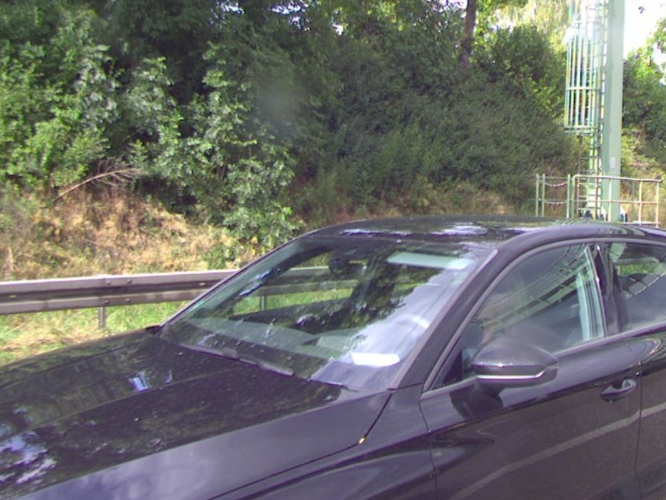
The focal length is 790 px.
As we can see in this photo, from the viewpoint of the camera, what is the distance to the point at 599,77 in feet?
55.5

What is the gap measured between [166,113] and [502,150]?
934 cm

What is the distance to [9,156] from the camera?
37.8 ft

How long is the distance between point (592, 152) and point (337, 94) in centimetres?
593

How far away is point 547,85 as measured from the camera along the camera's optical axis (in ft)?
71.5

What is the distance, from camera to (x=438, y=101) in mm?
18503

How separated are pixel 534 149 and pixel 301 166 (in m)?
8.07

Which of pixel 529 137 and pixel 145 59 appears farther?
pixel 529 137

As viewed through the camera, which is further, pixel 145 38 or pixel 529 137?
pixel 529 137

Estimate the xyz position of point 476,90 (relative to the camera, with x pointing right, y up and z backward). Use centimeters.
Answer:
(386, 412, -2076)

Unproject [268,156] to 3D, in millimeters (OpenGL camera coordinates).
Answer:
(-1066, 1479, -12921)

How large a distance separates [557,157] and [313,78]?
8.43 meters

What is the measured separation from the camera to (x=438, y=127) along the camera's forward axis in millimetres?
18014

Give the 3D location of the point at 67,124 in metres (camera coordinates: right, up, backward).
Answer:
(-4.14, 1.89, -12.35)

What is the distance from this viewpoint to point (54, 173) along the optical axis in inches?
459

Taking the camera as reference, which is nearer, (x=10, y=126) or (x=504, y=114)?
(x=10, y=126)

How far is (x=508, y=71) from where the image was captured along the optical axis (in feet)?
74.2

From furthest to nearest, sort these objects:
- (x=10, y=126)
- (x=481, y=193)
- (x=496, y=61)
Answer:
(x=496, y=61)
(x=481, y=193)
(x=10, y=126)

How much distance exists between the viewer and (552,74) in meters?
22.3

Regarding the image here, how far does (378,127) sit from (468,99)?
3299mm

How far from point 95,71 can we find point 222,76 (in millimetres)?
3336

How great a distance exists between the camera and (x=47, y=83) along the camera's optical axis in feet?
39.4

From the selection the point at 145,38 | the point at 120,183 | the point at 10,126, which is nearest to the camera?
the point at 10,126
